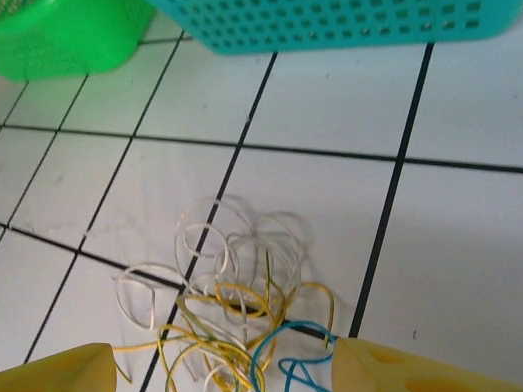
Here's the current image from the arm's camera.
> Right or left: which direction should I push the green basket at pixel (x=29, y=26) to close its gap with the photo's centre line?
right
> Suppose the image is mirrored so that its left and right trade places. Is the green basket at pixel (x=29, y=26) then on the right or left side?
right
